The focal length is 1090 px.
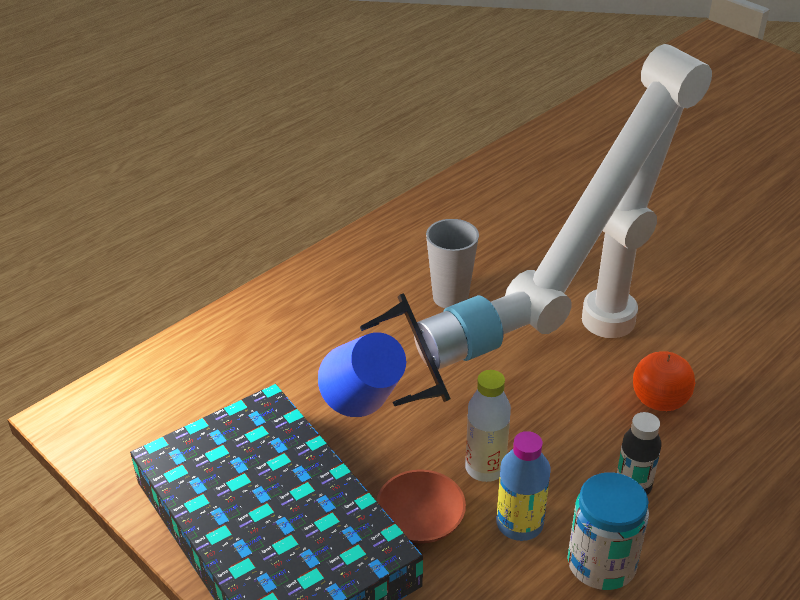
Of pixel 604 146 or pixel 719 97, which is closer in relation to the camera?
pixel 604 146

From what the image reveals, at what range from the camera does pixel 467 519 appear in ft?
4.07

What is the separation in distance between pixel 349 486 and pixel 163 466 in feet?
0.70

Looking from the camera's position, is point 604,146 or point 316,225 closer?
point 604,146

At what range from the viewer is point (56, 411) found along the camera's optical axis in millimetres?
1373

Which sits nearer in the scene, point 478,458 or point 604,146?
point 478,458

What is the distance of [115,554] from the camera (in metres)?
2.07

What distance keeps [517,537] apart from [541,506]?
0.170 feet

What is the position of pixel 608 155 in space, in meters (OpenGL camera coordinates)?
(0.246, 0.170, -1.288)

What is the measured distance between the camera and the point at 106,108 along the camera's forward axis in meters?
3.30

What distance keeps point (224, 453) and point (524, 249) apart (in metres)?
0.59

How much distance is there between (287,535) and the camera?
115.7 cm

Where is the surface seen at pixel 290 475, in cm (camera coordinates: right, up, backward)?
(-12.2, -19.6, -121.9)

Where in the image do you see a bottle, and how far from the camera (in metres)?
[523, 488], 1.159 metres

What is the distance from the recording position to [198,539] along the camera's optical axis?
115.4cm

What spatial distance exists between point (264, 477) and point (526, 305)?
36.4 centimetres

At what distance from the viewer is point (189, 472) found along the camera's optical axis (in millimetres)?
1223

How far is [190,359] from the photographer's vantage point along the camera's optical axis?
4.734ft
